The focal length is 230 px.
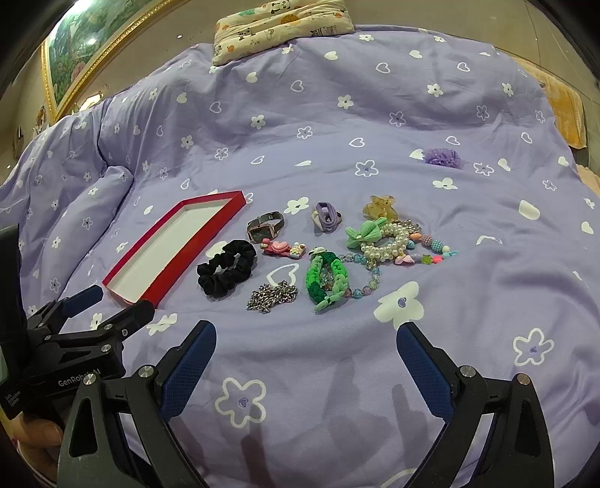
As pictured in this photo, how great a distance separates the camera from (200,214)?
47.1cm

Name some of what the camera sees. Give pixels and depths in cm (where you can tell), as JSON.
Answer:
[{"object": "watch", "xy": [264, 227], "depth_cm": 31.3}, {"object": "pink hair clip", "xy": [281, 248], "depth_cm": 28.1}, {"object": "purple pom scrunchie", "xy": [443, 157], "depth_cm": 32.9}, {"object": "silver chain", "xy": [271, 296]}, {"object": "purple band", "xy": [327, 217]}, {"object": "black scrunchie", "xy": [224, 267]}]

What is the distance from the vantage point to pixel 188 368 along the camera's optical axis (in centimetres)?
7.7

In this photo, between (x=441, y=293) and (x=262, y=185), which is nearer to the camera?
(x=441, y=293)

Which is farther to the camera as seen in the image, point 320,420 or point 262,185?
point 262,185

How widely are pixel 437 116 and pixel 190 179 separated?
692 mm

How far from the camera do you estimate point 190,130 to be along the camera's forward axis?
57.1cm

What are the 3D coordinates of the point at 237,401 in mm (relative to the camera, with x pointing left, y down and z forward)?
(51, 109, 146)

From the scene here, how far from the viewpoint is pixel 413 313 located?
0.529 ft

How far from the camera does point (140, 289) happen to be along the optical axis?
1.048 ft

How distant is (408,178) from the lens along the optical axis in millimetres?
343

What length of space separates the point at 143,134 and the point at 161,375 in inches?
34.79

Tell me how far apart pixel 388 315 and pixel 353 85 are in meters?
0.58

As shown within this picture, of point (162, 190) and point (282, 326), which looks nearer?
point (282, 326)

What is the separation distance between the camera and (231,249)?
0.29 m

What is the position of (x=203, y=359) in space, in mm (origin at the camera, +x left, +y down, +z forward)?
(46, 47, 91)

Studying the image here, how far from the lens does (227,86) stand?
517 mm

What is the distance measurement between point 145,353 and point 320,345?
7.33 inches
